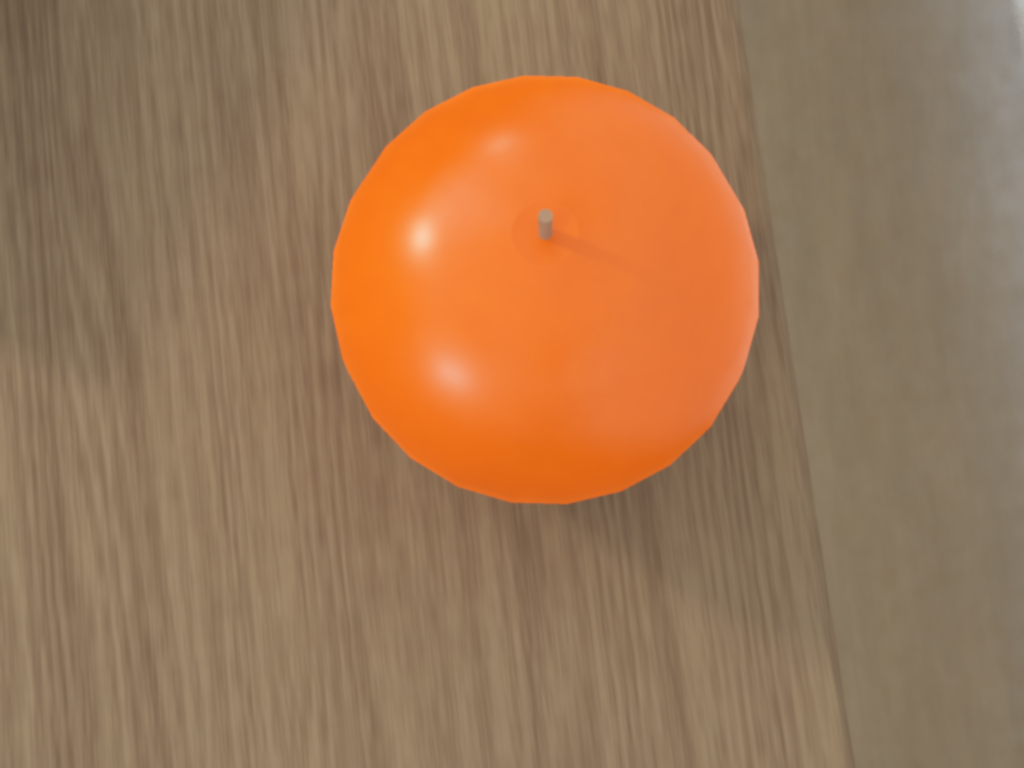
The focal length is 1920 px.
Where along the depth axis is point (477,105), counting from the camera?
35.6 centimetres
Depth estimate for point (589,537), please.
40.3 centimetres
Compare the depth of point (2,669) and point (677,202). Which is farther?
point (2,669)
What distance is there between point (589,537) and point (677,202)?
8.8 centimetres
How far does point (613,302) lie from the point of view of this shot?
33.7 centimetres
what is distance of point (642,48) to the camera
42.7 centimetres
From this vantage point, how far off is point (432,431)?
35.2 centimetres
